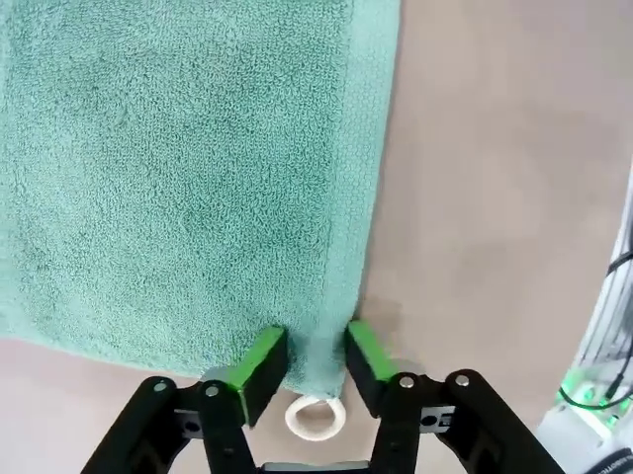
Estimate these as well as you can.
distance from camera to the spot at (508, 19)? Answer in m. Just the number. 0.114
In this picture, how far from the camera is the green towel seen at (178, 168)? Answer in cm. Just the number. 12.6
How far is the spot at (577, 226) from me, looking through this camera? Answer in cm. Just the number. 14.4
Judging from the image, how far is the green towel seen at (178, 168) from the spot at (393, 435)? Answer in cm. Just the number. 11.5
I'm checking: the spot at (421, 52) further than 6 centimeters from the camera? yep
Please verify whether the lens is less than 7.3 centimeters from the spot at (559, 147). nope
